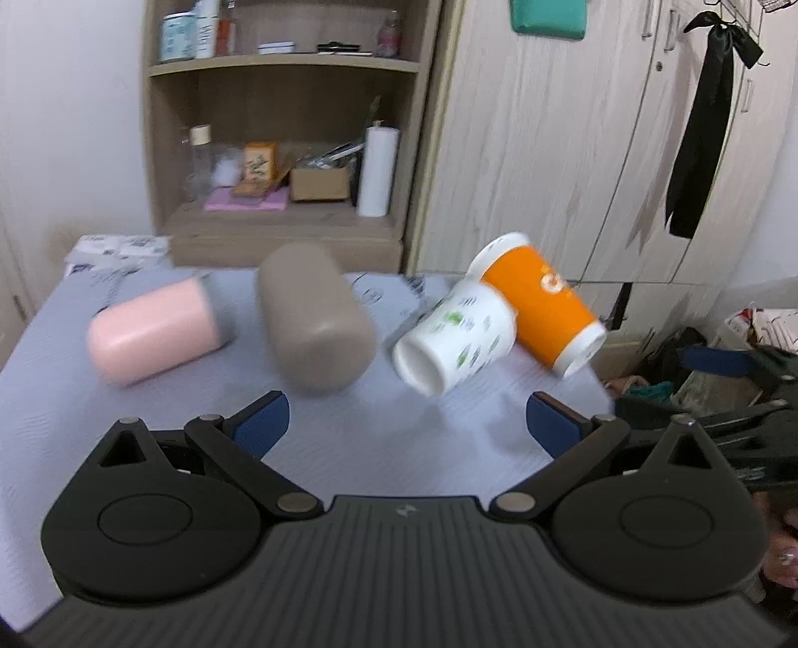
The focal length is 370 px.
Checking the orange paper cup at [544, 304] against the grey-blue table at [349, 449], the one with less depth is the grey-blue table.
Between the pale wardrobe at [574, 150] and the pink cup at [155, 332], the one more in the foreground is the pink cup.
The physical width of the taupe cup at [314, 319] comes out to 72 mm.
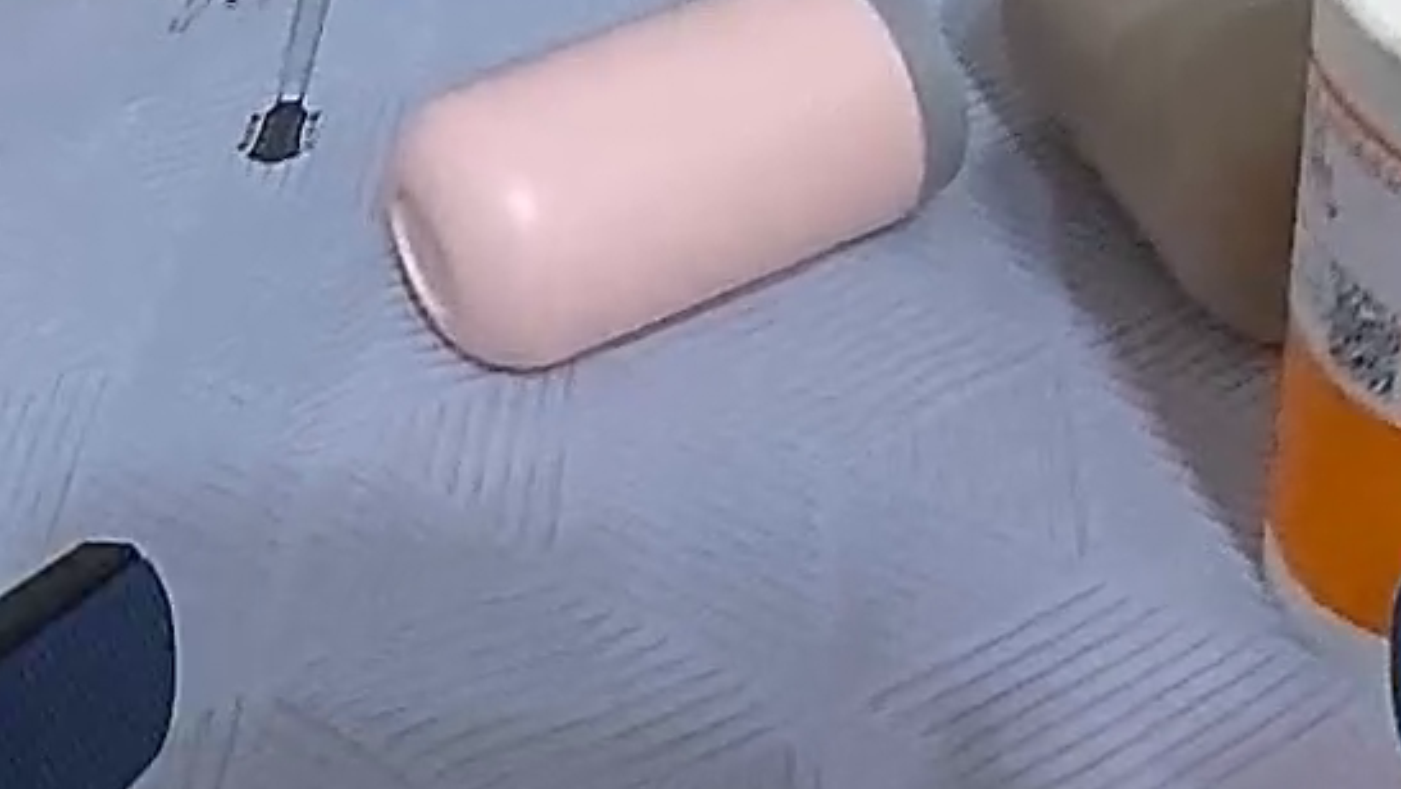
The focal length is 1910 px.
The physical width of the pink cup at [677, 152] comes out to 62 mm.
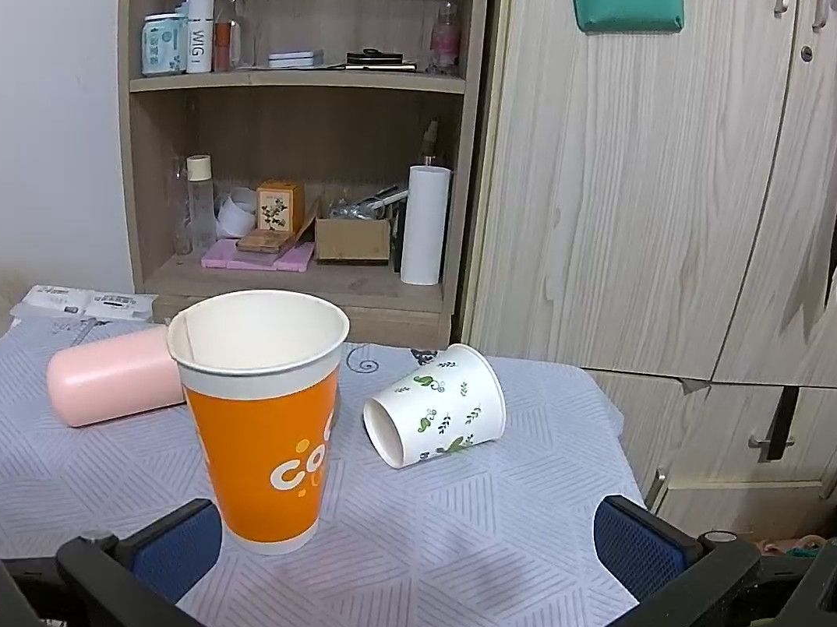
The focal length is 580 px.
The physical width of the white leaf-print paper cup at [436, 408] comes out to 63 mm.
